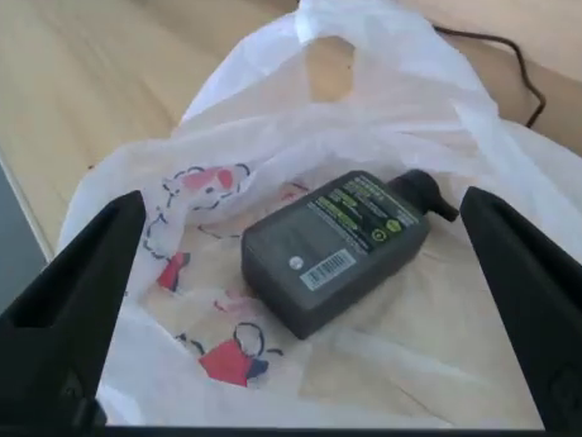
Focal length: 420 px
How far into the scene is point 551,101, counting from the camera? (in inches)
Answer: 17.7 in.
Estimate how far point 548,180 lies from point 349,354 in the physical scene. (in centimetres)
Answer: 14.2 cm.
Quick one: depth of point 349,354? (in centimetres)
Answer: 23.0 cm.
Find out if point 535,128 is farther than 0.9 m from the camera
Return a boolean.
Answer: False
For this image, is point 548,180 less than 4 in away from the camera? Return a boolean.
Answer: False
